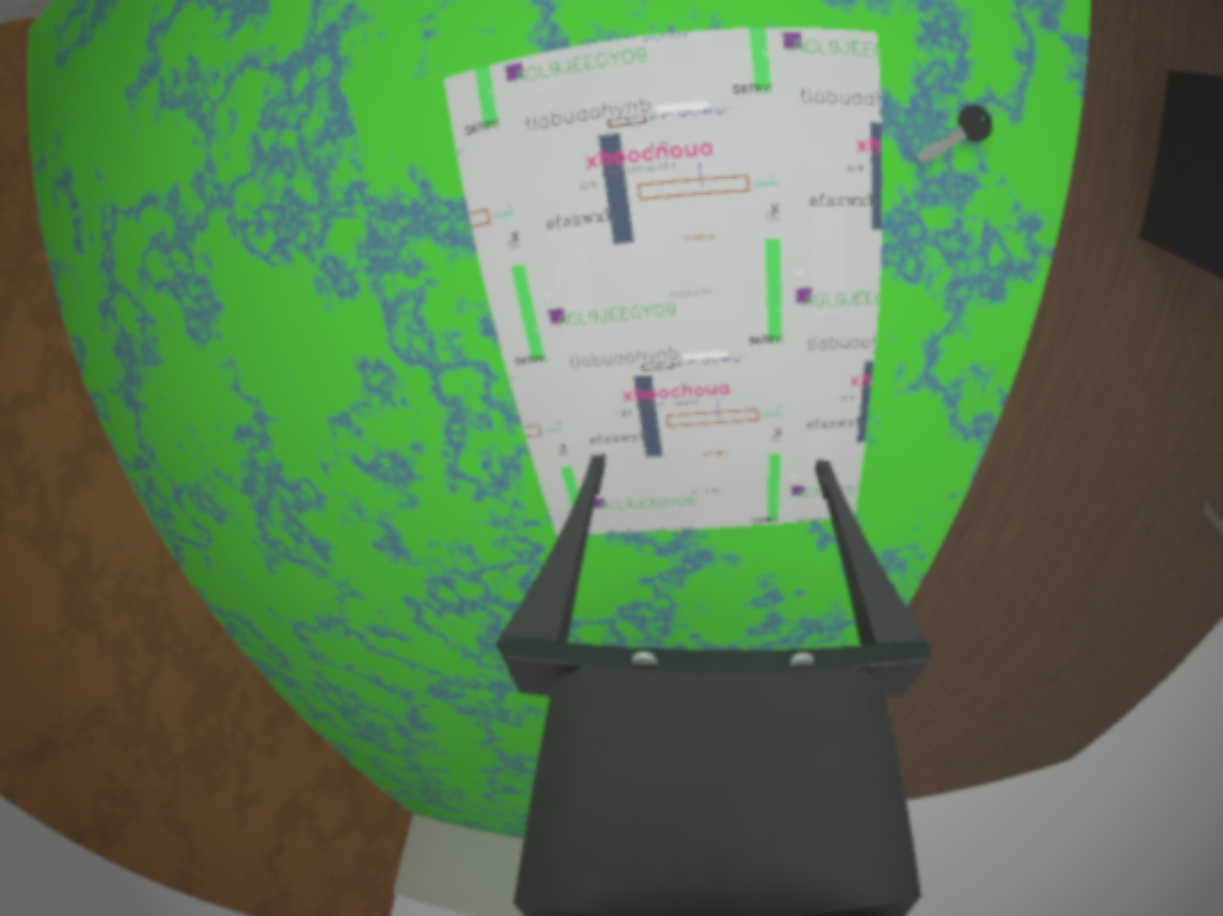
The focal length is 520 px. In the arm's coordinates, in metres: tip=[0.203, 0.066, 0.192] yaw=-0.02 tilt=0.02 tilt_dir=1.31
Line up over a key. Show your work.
Key: at (967, 129)
Spot straight below the gripper: (703, 337)
Offset right in the picture ≈ 0.131 m
Offset up in the picture ≈ 0.127 m
Picture right, in the arm's axes = (cos(yaw), sin(yaw)) = (cos(-0.02), sin(-0.02)) = (1.000, -0.020)
Picture up, in the arm's axes = (-sin(yaw), cos(yaw)) = (0.020, 1.000)
Move = offset right · picture right + offset up · picture up = 0.131 · (1.000, -0.020) + 0.127 · (0.020, 1.000) = (0.134, 0.124) m
New position = tip + move = (0.203, 0.066) + (0.134, 0.124) = (0.337, 0.190) m
Distance to move = √(0.134² + 0.124²) = 0.183 m
Lined up already (within 0.02 m)? 0.183 ≥ 0.02, so no
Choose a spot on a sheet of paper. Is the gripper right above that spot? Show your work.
Sheet of paper: at (683, 266)
Spot straight below the gripper: (703, 337)
Offset right in the picture ≈ -0.011 m
Offset up in the picture ≈ 0.040 m
Picture right, in the arm's axes = (cos(yaw), sin(yaw)) = (cos(-0.02), sin(-0.02)) = (1.000, -0.020)
Picture up, in the arm's axes = (-sin(yaw), cos(yaw)) = (0.020, 1.000)
Move = offset right · picture right + offset up · picture up = -0.011 · (1.000, -0.020) + 0.040 · (0.020, 1.000) = (-0.010, 0.040) m
New position = tip + move = (0.203, 0.066) + (-0.010, 0.040) = (0.193, 0.106) m
Distance to move = √((-0.010)² + 0.040²) = 0.041 m
Lined up (within 0.02 m)? 0.041 ≥ 0.02, so no
